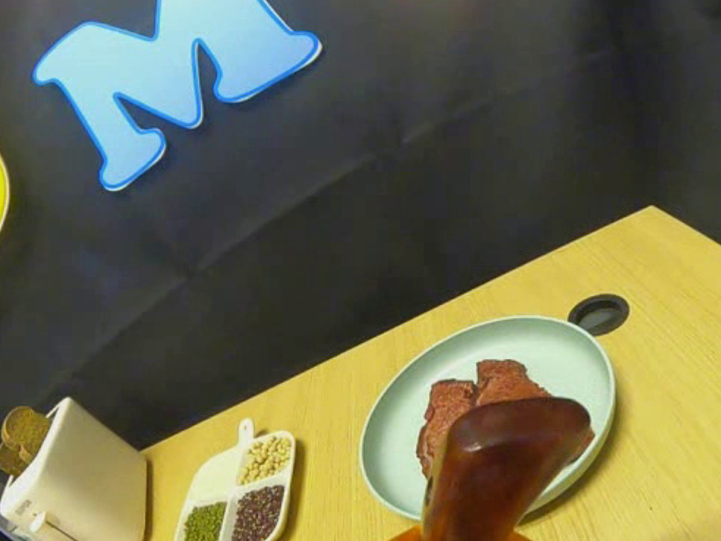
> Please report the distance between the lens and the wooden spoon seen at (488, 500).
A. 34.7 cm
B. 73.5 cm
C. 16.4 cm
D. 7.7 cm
D
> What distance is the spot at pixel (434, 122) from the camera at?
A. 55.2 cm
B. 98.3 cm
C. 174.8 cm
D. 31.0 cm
A
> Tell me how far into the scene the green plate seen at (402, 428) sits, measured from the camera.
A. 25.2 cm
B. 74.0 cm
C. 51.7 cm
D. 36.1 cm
D
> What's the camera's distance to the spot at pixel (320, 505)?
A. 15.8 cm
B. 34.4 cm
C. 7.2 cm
B
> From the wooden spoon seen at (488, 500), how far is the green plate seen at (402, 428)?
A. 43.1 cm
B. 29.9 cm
B
